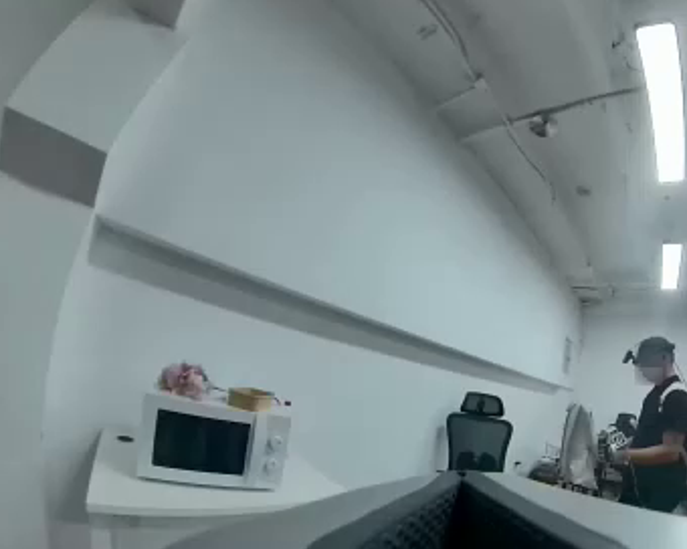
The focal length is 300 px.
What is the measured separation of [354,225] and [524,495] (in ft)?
5.317

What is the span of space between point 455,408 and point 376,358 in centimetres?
94.9

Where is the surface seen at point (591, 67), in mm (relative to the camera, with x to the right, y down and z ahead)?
(1421, -1450, 1381)

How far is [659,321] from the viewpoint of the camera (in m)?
2.850

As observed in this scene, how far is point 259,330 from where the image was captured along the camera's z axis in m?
1.465

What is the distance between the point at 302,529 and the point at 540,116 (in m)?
2.308

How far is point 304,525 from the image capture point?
0.067 m

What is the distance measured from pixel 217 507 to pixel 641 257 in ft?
15.161

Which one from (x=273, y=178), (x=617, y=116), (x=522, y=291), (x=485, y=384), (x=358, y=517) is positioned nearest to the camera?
(x=358, y=517)

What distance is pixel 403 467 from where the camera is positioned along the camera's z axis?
5.877 ft

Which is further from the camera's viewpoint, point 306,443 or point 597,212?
point 597,212

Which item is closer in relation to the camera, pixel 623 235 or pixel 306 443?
pixel 306 443

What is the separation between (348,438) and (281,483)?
0.753 metres

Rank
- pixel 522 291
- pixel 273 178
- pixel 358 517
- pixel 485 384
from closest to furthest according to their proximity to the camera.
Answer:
pixel 358 517, pixel 273 178, pixel 485 384, pixel 522 291

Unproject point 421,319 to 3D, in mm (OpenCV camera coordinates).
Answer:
(473, 280, 1849)

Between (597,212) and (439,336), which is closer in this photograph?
(439,336)

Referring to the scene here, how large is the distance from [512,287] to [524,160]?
121.0cm

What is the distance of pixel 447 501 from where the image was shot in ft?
0.256

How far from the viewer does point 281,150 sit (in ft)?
4.772

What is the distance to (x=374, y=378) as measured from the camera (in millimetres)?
1777

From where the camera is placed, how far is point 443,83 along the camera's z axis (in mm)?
1953

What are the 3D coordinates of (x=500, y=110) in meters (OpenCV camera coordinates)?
(0.959, -1.163, 1.788)

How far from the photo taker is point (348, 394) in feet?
5.467
